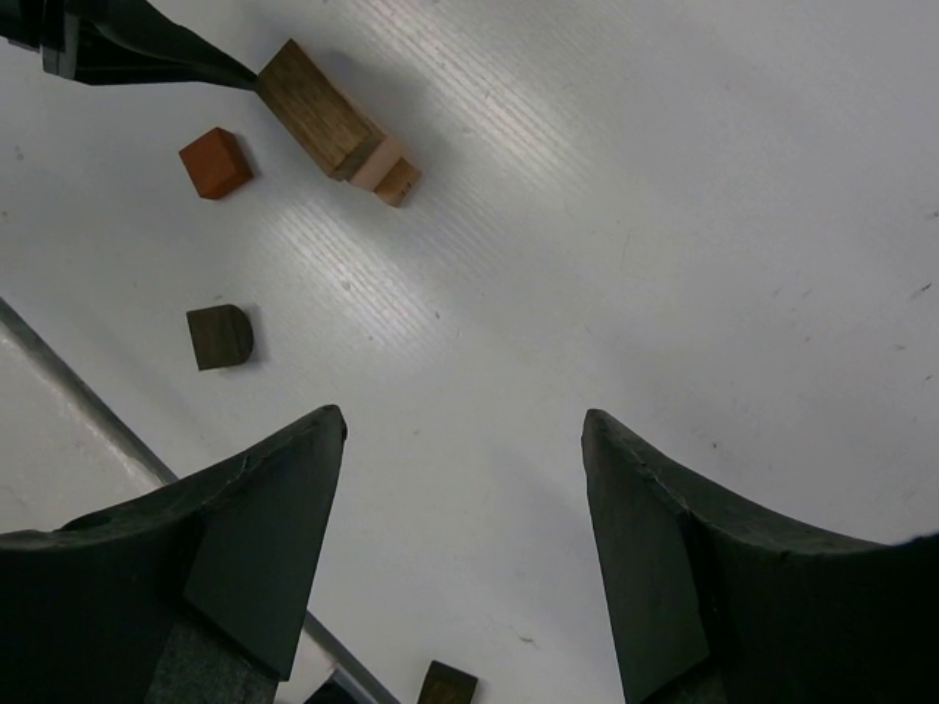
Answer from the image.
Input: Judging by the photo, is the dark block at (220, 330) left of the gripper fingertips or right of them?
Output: Left
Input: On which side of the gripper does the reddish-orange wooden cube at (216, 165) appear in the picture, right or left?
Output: Left
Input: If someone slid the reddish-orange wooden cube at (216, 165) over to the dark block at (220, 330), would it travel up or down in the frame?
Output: Down
